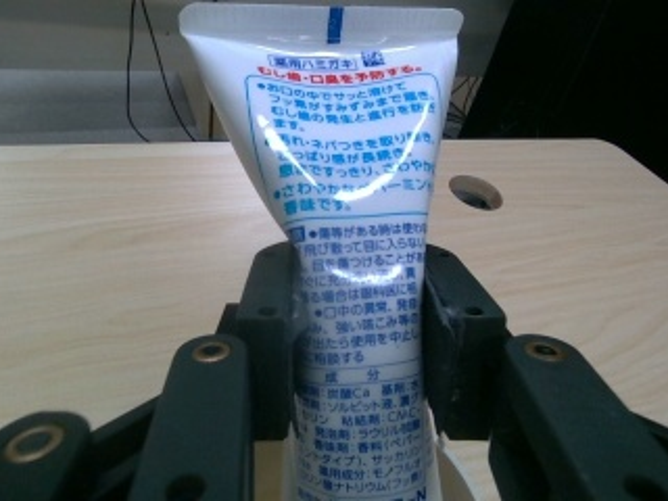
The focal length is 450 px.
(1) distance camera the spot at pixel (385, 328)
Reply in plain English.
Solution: The z-distance from the camera to the spot at pixel (385, 328) is 0.082 m.
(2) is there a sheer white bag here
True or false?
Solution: false
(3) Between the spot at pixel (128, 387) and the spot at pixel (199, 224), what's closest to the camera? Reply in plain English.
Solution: Comparing the spot at pixel (128, 387) and the spot at pixel (199, 224), the smaller distance from the camera belongs to the spot at pixel (128, 387).
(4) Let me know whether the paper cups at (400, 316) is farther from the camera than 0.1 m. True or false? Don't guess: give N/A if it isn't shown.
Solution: N/A
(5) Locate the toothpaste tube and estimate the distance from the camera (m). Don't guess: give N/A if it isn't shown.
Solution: (337, 197), 0.086 m
